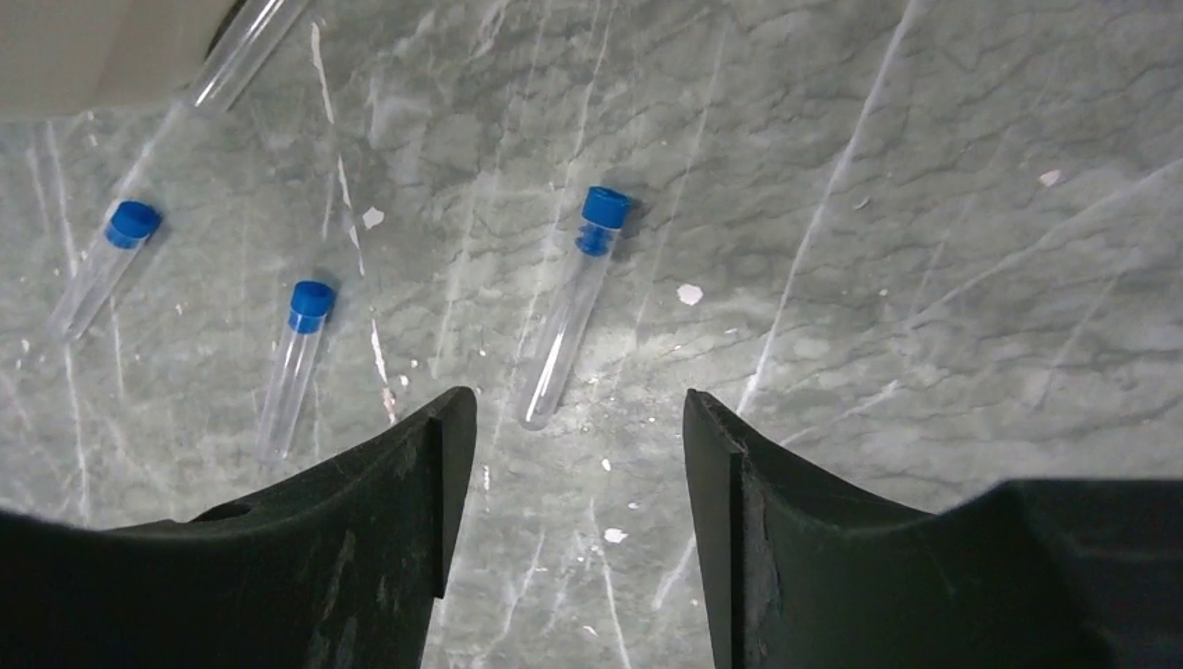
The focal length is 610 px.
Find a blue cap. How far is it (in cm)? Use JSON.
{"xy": [314, 298], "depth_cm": 21.4}
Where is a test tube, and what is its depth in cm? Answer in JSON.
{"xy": [606, 205], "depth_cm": 17.6}
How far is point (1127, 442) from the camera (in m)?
0.166
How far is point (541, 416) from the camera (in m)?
0.214
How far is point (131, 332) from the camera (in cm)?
25.8
